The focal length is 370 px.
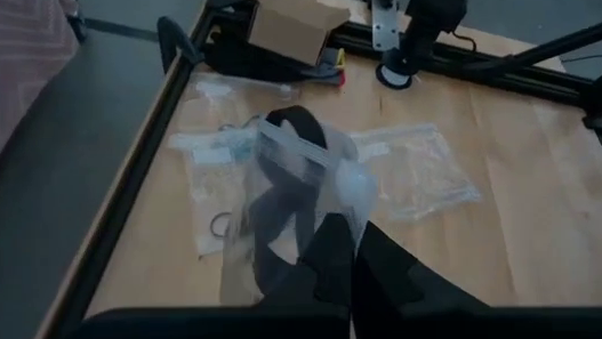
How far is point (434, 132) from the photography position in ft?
1.896

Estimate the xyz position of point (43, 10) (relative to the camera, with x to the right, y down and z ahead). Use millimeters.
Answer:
(-738, -457, 1077)

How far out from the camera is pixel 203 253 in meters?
0.413

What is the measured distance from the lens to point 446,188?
518 millimetres

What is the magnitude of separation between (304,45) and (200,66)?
0.572 ft

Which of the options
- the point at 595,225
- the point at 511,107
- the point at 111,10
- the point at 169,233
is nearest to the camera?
the point at 169,233

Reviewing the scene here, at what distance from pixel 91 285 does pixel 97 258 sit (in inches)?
1.08

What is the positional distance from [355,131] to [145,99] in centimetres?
112.5

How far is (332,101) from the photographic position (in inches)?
22.99

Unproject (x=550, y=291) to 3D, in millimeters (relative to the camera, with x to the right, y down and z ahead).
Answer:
(316, 155, 453)

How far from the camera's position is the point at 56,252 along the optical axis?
1050 millimetres

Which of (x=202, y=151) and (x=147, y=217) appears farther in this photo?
(x=202, y=151)

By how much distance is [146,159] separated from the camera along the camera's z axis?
0.458 meters

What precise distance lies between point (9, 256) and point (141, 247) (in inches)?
34.78

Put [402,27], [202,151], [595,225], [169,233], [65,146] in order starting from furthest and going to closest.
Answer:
[65,146]
[402,27]
[595,225]
[202,151]
[169,233]

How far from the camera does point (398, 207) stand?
48.9cm

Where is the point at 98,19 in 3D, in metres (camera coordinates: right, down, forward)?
(-0.906, -0.672, 1.674)

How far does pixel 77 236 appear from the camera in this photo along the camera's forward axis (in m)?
1.083

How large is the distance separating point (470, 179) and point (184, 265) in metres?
0.408

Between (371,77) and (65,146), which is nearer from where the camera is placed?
(371,77)

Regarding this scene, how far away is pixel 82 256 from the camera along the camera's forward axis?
0.380 m

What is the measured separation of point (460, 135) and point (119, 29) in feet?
5.301

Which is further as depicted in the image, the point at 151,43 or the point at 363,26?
the point at 151,43
